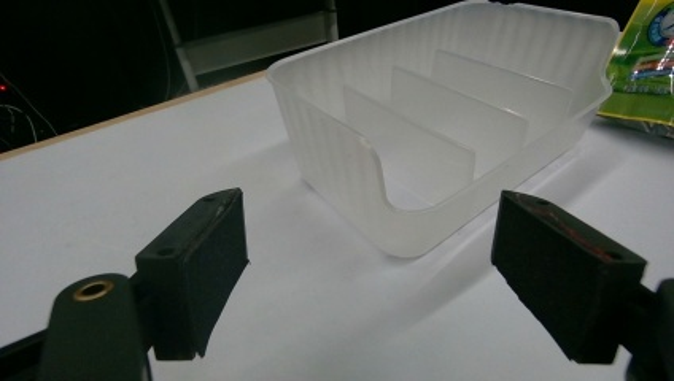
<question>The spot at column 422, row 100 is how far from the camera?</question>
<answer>About 27.7 cm from the camera.</answer>
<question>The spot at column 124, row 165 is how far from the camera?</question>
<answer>About 31.6 cm from the camera.</answer>
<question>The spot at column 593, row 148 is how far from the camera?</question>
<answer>About 29.0 cm from the camera.</answer>
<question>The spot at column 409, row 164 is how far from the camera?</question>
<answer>About 24.7 cm from the camera.</answer>
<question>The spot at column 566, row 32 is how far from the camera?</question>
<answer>About 27.1 cm from the camera.</answer>
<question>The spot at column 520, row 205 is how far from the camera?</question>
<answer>About 8.6 cm from the camera.</answer>
